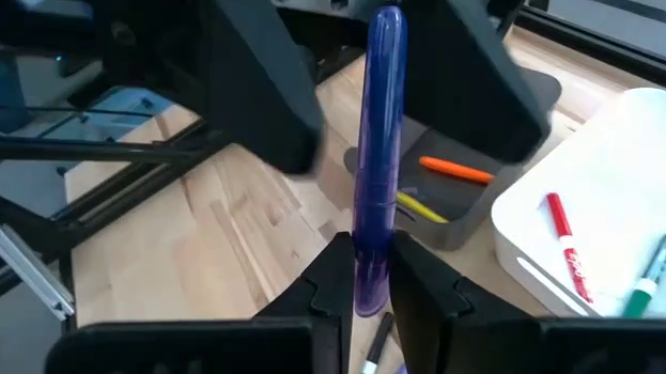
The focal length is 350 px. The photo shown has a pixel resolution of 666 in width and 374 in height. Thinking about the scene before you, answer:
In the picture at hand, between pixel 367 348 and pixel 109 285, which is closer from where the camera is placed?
pixel 367 348

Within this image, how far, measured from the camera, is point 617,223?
312 millimetres

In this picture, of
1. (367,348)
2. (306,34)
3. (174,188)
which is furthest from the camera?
(174,188)

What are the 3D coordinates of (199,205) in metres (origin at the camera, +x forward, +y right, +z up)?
(0.490, -0.187, -0.026)

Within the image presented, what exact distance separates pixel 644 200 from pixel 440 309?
1.223 feet

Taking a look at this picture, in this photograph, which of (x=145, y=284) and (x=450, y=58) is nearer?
(x=450, y=58)

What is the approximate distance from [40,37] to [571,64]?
1.707 ft

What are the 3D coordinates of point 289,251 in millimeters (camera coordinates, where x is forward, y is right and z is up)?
(407, -51, -75)

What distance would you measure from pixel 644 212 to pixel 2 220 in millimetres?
717

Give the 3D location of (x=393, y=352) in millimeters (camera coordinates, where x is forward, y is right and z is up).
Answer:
(316, 56, -151)

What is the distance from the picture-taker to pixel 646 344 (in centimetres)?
3.5

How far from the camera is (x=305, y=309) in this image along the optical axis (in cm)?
6.1

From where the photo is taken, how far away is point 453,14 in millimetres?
89

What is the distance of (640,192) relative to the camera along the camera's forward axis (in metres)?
0.320

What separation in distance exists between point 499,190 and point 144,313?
41.9 centimetres

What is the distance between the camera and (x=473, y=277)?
1.085 ft

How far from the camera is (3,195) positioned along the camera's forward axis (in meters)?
0.455

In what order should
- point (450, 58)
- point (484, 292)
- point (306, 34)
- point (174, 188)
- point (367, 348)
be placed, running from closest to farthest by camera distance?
point (484, 292), point (450, 58), point (306, 34), point (367, 348), point (174, 188)

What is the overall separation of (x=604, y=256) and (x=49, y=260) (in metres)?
0.679

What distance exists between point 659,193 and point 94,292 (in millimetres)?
650

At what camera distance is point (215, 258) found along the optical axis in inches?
17.10

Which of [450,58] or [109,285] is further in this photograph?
[109,285]

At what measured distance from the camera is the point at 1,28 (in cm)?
10.2
